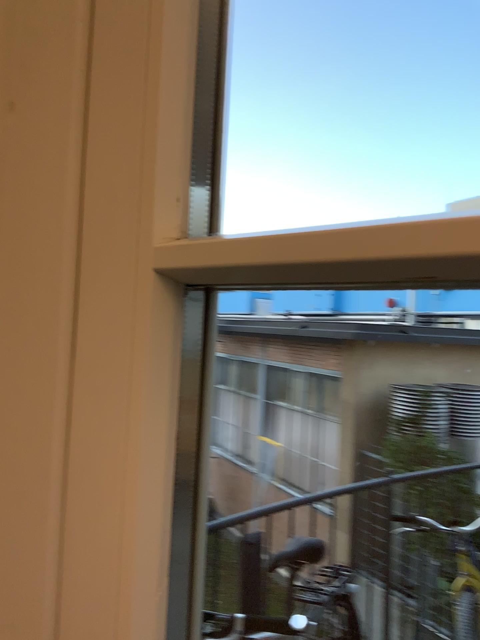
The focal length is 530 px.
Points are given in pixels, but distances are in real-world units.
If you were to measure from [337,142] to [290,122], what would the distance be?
0.18 metres

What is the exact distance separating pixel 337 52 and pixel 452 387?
963 mm

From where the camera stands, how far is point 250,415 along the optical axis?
83 cm

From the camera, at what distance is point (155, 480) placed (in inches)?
13.9

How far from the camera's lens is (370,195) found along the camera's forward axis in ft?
3.88

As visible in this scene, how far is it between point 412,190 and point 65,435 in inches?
47.3

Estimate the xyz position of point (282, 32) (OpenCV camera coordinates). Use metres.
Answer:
(0.07, -0.46, 0.88)

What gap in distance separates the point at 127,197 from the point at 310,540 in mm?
817

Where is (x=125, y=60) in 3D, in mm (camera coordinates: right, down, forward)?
(-82, -183, 385)

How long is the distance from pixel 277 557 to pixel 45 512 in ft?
1.94

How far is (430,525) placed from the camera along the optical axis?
1437mm

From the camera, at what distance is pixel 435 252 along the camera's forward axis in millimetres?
244

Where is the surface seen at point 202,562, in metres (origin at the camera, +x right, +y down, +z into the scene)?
(-0.03, 0.19, 0.40)

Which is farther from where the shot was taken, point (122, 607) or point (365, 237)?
point (122, 607)

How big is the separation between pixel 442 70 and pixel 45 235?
141 centimetres

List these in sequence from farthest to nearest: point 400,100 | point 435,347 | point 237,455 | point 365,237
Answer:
1. point 435,347
2. point 400,100
3. point 237,455
4. point 365,237

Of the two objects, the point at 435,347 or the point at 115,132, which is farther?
the point at 435,347

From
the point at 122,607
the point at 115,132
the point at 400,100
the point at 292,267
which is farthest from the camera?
the point at 400,100

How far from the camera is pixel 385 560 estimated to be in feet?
4.18

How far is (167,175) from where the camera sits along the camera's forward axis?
1.18 ft

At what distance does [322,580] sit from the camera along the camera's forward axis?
1.08m

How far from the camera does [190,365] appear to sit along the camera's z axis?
379 millimetres

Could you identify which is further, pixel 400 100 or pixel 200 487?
pixel 400 100
